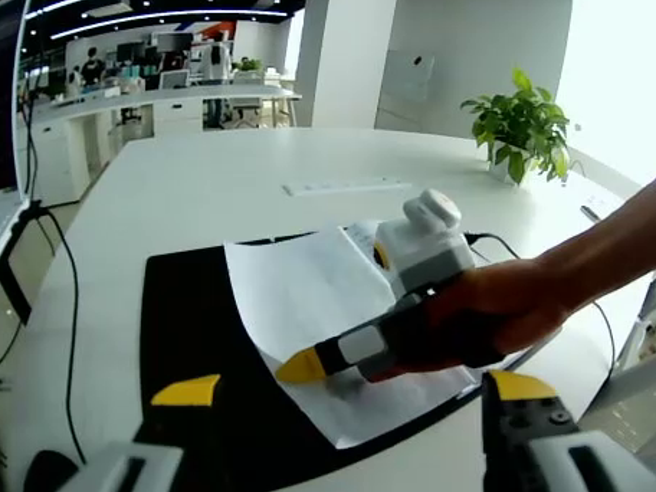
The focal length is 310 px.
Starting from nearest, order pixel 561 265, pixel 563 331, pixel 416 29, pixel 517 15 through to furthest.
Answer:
pixel 561 265 < pixel 563 331 < pixel 517 15 < pixel 416 29

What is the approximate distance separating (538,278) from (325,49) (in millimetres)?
2902

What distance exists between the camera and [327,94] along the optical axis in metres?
2.69

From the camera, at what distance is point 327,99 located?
8.953 ft

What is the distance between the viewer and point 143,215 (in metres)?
0.46

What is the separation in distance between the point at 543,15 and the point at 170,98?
126.24 inches

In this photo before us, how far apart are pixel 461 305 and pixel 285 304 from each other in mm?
191

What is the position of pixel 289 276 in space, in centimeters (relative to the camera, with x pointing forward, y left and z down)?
(36.9, 4.7, 3.8)

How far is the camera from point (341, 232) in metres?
0.45

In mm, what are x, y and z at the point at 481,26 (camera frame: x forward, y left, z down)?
(2139, -1471, -2190)

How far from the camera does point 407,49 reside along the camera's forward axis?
3.03 meters

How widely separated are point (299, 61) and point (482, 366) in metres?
3.30

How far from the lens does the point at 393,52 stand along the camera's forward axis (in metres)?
3.12

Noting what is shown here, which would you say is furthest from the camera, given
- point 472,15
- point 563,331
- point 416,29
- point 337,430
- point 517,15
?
point 416,29

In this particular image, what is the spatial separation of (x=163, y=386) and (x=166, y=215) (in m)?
0.33

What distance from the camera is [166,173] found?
0.63 m

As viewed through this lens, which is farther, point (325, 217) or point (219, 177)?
point (219, 177)

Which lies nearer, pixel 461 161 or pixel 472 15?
pixel 461 161

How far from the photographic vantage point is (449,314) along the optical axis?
20.7cm

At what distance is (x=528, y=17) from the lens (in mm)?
1683

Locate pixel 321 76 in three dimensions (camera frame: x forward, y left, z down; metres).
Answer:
(2.557, 0.087, -1.594)

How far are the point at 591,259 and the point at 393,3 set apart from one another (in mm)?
3295

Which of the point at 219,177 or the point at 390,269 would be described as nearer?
the point at 390,269
